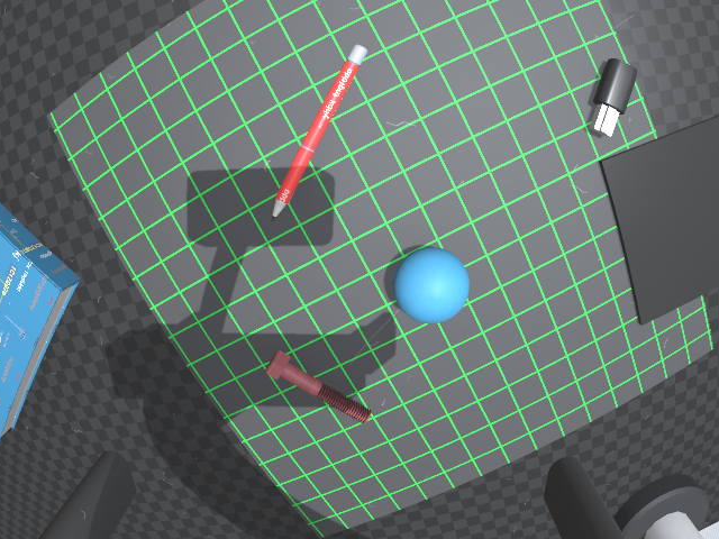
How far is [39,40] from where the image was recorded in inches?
9.39

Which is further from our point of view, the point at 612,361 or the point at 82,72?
the point at 612,361

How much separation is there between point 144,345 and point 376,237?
16.1 centimetres

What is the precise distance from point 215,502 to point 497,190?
0.29 m

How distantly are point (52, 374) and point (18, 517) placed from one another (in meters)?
0.19

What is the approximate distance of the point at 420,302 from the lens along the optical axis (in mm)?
237

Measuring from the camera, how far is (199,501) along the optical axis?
0.32m

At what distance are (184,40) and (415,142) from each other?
0.14 metres

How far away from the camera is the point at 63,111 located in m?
0.25

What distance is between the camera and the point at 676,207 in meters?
0.25

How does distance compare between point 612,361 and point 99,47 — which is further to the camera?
point 612,361

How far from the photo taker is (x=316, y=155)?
0.842 ft

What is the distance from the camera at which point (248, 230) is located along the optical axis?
0.880 feet

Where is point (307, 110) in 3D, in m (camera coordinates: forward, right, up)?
(0.250, -0.028, 0.084)

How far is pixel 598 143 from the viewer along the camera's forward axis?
25.0cm

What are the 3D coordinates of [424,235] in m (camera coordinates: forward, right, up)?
(0.267, 0.035, 0.019)
